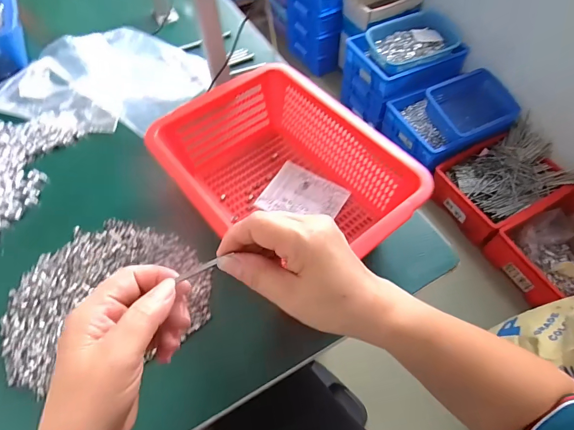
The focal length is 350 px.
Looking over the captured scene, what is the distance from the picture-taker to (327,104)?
479 mm

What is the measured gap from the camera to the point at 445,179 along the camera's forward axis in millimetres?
1336

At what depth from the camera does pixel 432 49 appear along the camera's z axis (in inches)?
59.40

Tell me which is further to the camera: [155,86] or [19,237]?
[155,86]

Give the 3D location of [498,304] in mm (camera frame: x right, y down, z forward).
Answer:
(819, 347, 1342)

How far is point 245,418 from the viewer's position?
1.896 feet

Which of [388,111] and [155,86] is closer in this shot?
[155,86]

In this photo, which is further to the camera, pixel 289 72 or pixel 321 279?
pixel 289 72

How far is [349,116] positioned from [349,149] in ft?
0.856

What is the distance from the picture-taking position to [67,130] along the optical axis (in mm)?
579

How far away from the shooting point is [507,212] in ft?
4.259

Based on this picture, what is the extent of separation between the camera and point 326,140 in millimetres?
725

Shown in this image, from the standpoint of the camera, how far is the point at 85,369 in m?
0.202

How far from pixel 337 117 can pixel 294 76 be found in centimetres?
8.8

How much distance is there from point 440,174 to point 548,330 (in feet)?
2.214

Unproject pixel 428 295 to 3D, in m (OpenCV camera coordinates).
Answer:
(0.634, 0.359, 1.556)

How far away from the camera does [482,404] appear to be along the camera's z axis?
0.295m

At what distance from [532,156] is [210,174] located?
4.938 feet

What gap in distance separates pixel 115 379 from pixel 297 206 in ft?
1.070

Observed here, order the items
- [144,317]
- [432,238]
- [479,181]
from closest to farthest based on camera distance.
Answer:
[144,317], [432,238], [479,181]

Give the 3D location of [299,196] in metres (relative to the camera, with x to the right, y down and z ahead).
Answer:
(0.019, -0.027, 0.499)

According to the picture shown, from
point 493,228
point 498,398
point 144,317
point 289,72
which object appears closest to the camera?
point 144,317

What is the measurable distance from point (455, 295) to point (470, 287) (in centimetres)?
8.6
